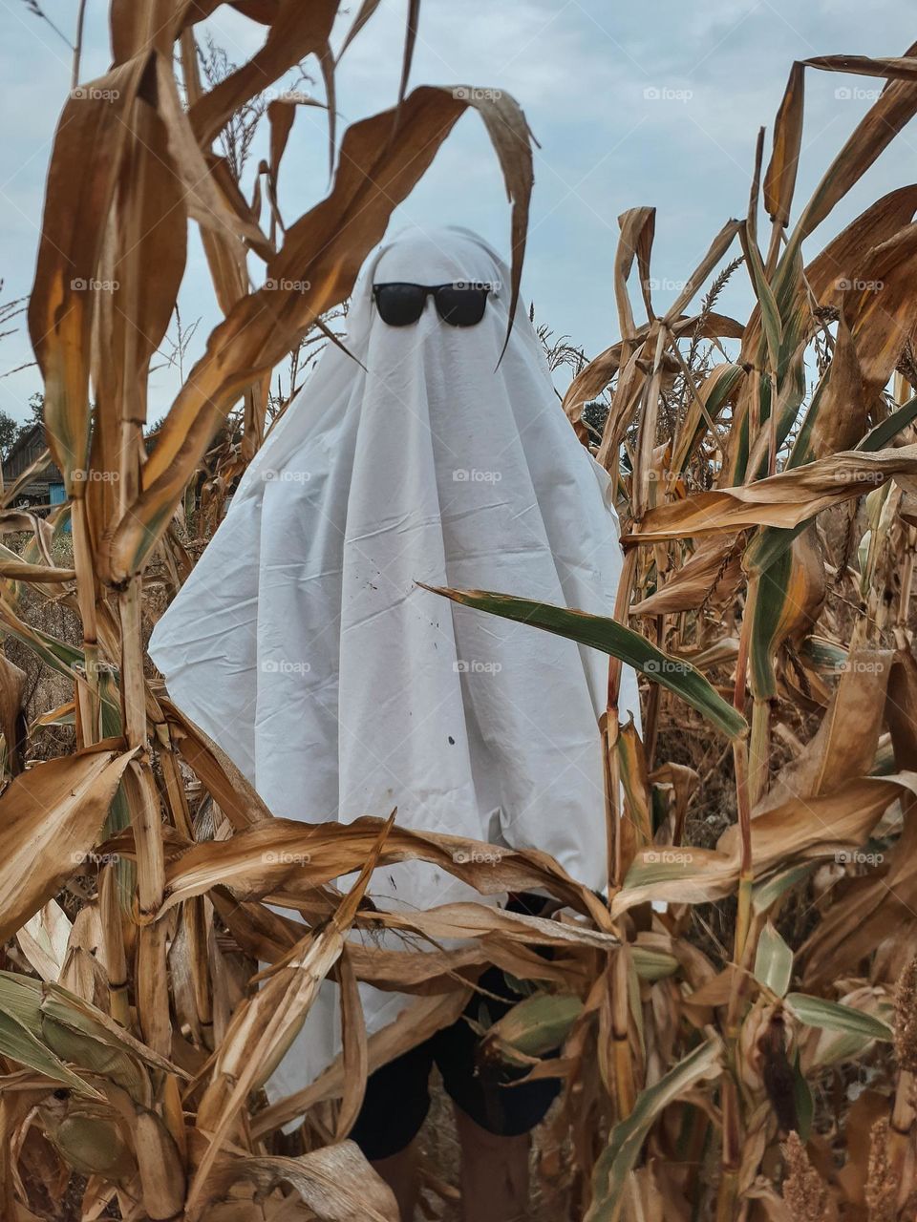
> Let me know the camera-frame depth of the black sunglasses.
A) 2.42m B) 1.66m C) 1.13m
B
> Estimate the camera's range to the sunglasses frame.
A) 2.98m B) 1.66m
B
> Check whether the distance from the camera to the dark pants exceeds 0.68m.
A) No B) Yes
B
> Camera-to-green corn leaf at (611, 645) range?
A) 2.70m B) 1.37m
B
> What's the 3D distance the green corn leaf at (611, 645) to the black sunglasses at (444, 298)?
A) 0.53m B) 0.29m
A
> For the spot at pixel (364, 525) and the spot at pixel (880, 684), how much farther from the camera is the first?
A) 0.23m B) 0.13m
A
